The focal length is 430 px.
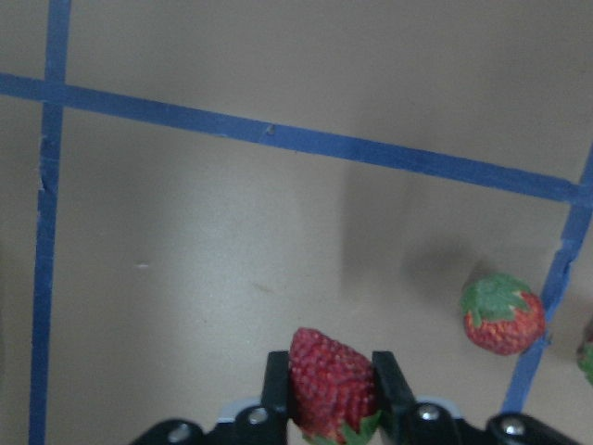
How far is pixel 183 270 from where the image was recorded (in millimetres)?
205

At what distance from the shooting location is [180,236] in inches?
7.92

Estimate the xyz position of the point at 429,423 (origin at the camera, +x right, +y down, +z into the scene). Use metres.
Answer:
(0.033, 0.050, 0.108)

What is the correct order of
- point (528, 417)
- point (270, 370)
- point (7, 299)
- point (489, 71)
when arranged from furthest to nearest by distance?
point (7, 299) → point (489, 71) → point (270, 370) → point (528, 417)

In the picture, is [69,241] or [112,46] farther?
[69,241]

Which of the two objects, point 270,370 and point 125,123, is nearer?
point 270,370

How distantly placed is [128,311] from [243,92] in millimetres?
120

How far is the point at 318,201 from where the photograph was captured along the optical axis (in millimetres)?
191

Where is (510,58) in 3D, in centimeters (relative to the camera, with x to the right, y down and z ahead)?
(8.5, -6.6, 17.2)

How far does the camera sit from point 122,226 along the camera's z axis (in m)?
0.203

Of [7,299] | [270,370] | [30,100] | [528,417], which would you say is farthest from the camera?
[7,299]

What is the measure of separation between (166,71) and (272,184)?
0.067 m

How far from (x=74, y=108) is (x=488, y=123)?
0.180 meters

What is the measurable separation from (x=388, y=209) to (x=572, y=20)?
10.2cm

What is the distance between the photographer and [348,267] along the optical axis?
19.7 cm

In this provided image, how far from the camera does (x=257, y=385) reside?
0.214 m

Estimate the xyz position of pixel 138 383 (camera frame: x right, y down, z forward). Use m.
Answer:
(-0.082, 0.082, 0.221)

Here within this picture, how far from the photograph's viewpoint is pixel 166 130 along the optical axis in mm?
191

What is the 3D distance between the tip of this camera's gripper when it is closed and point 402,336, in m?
0.056

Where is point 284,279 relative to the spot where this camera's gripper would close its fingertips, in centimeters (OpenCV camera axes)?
(-1.8, -3.2, 4.0)

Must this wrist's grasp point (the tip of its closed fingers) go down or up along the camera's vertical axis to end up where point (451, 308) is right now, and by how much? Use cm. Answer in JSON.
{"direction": "up", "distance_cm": 1.9}

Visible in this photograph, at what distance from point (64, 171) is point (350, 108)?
0.134 meters

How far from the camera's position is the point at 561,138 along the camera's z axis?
17.7 cm

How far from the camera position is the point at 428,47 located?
0.174 m

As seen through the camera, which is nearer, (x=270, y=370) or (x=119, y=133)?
(x=270, y=370)

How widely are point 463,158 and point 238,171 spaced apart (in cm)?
9.7

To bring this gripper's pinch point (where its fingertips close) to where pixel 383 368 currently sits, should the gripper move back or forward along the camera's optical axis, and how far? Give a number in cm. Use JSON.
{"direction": "back", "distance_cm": 1.8}
